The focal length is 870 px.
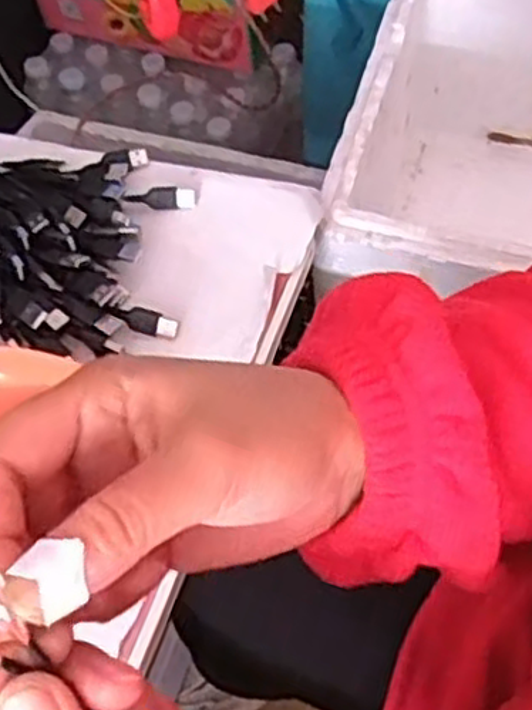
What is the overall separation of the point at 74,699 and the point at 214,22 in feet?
3.216

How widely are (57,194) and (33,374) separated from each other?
0.469 feet

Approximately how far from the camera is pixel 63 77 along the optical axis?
114.4cm

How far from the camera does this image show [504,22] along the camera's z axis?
0.786 meters

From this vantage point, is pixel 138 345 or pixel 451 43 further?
pixel 451 43

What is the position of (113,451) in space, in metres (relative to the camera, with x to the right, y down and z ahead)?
(-0.044, 0.027, 0.268)

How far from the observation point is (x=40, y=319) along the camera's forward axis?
55.2 centimetres

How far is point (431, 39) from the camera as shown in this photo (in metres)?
0.826

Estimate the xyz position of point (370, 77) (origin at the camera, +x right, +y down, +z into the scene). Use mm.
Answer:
(87, -232, 698)

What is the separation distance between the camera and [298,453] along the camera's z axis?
263 millimetres

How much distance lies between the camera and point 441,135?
0.911m

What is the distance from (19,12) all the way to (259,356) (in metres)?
0.794

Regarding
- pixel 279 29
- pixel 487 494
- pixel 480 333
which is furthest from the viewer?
pixel 279 29

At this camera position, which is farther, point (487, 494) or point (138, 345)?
point (138, 345)

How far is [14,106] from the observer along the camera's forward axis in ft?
3.634

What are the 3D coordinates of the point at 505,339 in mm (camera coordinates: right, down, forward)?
(88, -6, 313)

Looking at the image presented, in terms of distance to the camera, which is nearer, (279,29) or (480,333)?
(480,333)

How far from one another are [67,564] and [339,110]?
0.826 m

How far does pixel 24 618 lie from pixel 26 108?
3.276ft

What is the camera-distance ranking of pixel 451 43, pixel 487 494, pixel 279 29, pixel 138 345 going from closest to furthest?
1. pixel 487 494
2. pixel 138 345
3. pixel 451 43
4. pixel 279 29

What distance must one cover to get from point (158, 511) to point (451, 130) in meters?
0.759

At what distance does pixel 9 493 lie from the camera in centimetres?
24.5

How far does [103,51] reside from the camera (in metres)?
1.170
